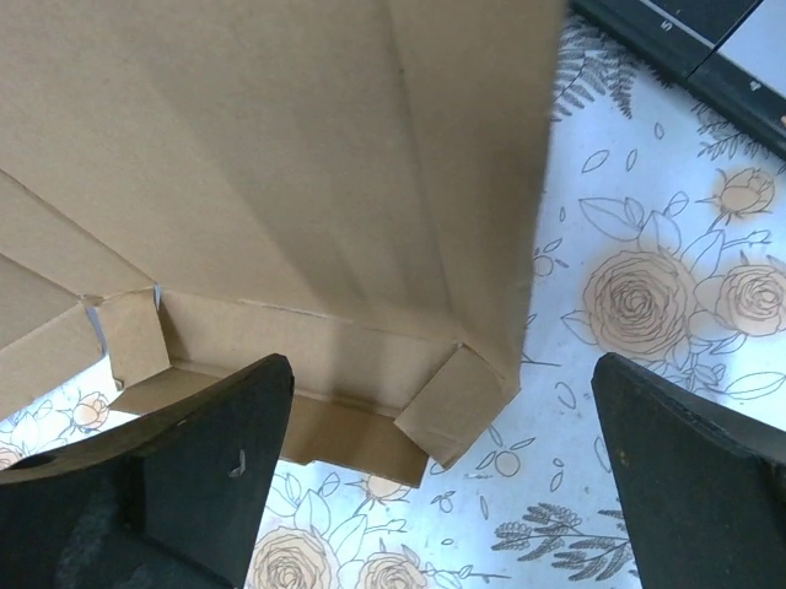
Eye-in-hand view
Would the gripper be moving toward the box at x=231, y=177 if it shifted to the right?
Nope.
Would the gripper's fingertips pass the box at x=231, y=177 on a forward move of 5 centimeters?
Yep.
